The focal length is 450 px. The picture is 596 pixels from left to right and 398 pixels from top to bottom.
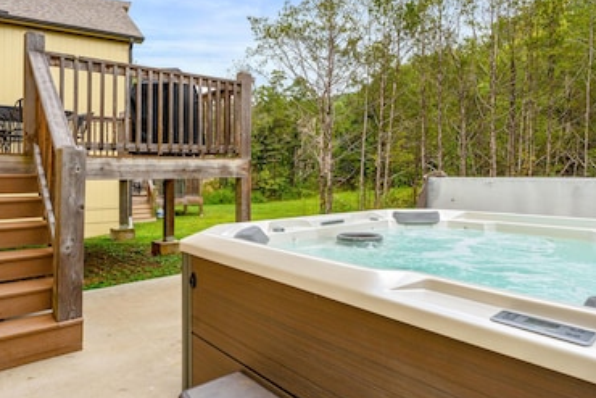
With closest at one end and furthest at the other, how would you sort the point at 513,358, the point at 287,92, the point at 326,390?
the point at 513,358
the point at 326,390
the point at 287,92

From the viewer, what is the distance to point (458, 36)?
822 cm

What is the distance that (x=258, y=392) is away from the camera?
1.50 meters

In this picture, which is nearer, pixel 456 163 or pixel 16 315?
pixel 16 315

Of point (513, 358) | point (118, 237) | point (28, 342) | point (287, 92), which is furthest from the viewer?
point (287, 92)

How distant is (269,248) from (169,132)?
127 inches

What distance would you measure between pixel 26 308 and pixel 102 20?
7174 millimetres

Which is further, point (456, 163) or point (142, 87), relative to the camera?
point (456, 163)

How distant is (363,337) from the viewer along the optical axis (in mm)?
1273

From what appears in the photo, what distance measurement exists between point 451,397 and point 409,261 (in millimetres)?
1777

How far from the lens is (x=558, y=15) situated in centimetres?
751

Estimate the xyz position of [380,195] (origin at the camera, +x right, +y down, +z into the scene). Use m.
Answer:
(1.84, -0.10, 10.12)

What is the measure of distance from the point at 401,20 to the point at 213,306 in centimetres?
772

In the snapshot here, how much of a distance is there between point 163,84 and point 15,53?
460 cm

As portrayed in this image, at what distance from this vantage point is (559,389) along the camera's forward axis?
0.88 meters

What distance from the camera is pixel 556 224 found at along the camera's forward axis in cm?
330

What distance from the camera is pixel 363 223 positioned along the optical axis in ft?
11.6

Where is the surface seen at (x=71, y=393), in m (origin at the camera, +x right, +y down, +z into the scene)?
(-1.15, 0.98, 2.39)

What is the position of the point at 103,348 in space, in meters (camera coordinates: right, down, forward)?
(-1.23, 0.94, 2.95)

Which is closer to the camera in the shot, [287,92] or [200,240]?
[200,240]

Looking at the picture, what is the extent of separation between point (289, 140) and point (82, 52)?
6691mm

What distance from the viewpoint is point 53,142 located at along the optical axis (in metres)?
2.96

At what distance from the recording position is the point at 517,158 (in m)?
8.64
